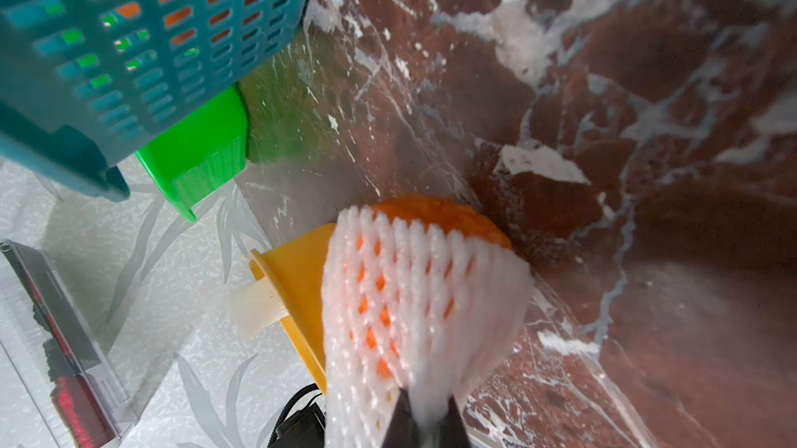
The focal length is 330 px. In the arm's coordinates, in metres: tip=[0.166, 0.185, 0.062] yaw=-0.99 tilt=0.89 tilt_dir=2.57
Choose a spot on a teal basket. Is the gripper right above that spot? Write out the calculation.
Teal basket: at (122, 15)
Going straight down, the gripper lands at: (536, 286)
Gap right in the image ≈ -0.091 m
Gap up in the image ≈ 0.079 m
Image right, in the arm's axes = (cos(yaw), sin(yaw)) = (cos(-0.99), sin(-0.99)) = (0.549, -0.836)
Image up, in the arm's axes = (-sin(yaw), cos(yaw)) = (0.836, 0.549)
Move = gap right × image right + gap up × image up = -0.091 × (0.549, -0.836) + 0.079 × (0.836, 0.549) = (0.016, 0.119) m
Goal = tip + move = (0.166, 0.185) + (0.016, 0.119) = (0.182, 0.304) m
Length of the move = √(0.016² + 0.119²) = 0.120 m
Lined up (within 0.02 m)? 0.120 ≥ 0.02, so no
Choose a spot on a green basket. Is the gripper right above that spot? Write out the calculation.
Green basket: at (194, 158)
Going straight down, the gripper lands at: (536, 286)
Gap right in the image ≈ -0.300 m
Gap up in the image ≈ -0.077 m (measured in the arm's xy plane; from this camera angle, the point appears above the landing spot)
Image right, in the arm's axes = (cos(yaw), sin(yaw)) = (cos(-0.99), sin(-0.99)) = (0.549, -0.836)
Image up, in the arm's axes = (-sin(yaw), cos(yaw)) = (0.836, 0.549)
Move = gap right × image right + gap up × image up = -0.300 × (0.549, -0.836) + (-0.077) × (0.836, 0.549) = (-0.229, 0.209) m
Goal = tip + move = (0.166, 0.185) + (-0.229, 0.209) = (-0.063, 0.394) m
Length of the move = √((-0.229)² + 0.209²) = 0.310 m
Lined up (within 0.02 m)? 0.310 ≥ 0.02, so no
